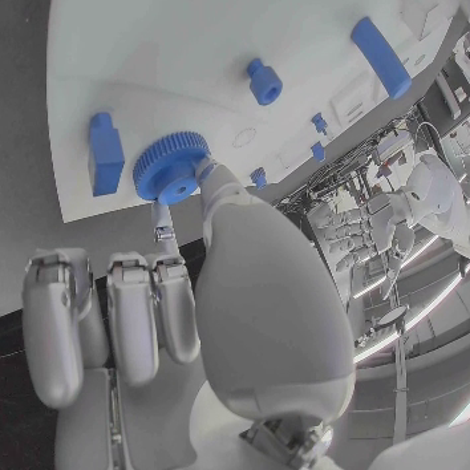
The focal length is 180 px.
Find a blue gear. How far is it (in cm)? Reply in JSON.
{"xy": [165, 173], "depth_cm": 12.5}
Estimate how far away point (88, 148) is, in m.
0.082
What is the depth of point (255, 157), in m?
0.203
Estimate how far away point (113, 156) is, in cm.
6.7
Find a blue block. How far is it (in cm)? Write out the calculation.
Location: (105, 148)
Endpoints: (106, 113), (106, 194)
Size in the image = 194 − 113 = 81 px
True size ≈ 3.2 cm
Distance from the camera = focal length × true size / size in the image = 180 × 3.2 / 81 = 7.1 cm
